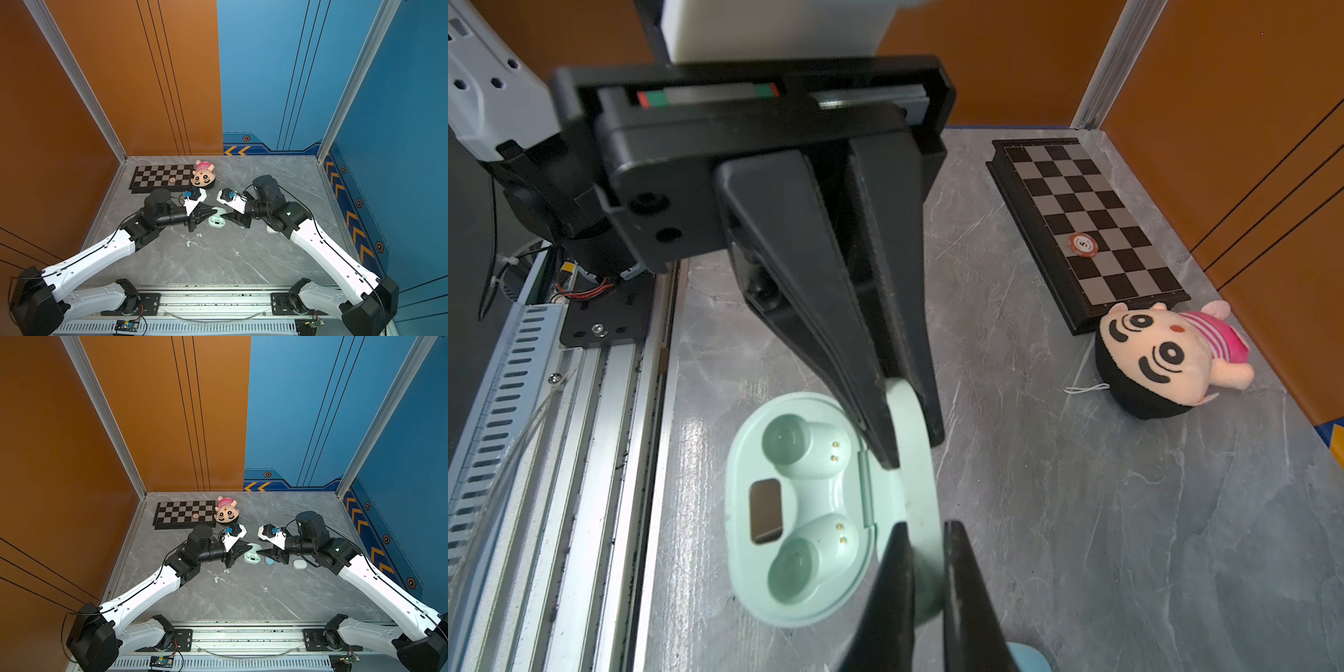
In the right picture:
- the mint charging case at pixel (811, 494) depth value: 108 millimeters.
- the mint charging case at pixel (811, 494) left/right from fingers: Left: 33 millimeters.
